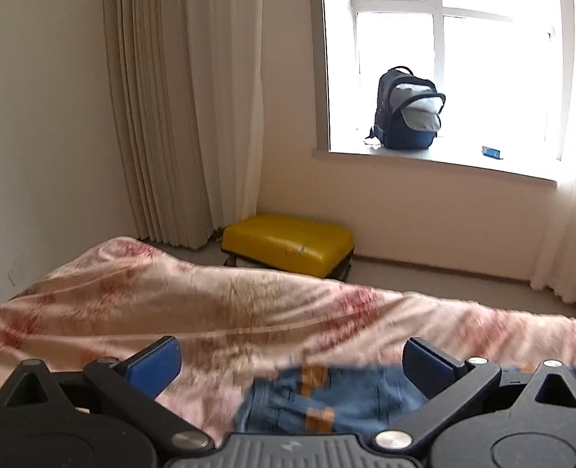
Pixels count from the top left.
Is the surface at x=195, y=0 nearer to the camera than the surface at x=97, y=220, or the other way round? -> the surface at x=195, y=0
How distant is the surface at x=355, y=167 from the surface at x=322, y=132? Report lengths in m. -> roughly 0.27 meters
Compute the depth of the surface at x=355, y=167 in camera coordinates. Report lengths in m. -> roughly 1.83 meters
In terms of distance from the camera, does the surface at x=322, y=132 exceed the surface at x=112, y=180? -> no
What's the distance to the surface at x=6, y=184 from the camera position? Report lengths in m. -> roughly 1.48 meters
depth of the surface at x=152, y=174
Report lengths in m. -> roughly 2.26 meters
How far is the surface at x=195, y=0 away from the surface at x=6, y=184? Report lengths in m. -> roughly 1.49 meters
